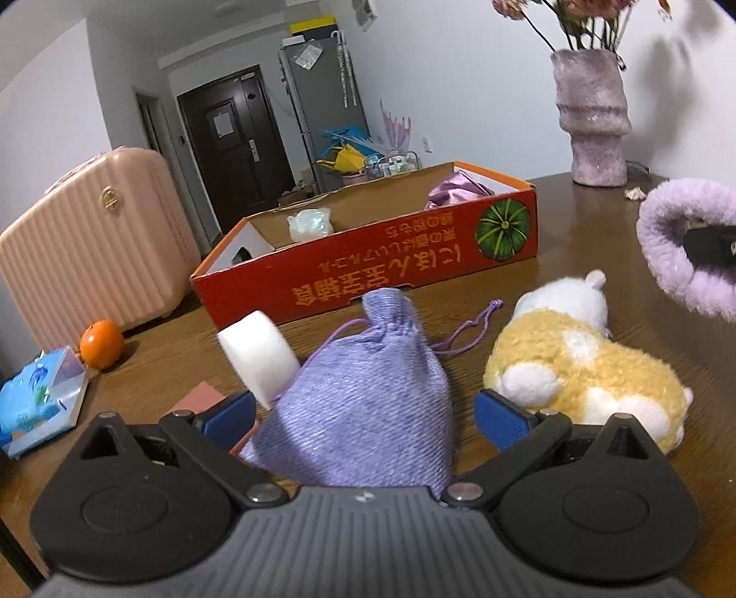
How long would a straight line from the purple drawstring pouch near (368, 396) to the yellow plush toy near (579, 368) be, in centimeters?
9.0 centimeters
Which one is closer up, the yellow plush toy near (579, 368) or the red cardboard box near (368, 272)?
The yellow plush toy
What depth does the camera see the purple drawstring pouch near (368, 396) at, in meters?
0.146 meters
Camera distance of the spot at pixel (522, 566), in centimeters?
3.7 centimeters
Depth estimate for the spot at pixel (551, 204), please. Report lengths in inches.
16.9 inches
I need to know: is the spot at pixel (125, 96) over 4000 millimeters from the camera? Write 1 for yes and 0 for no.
0
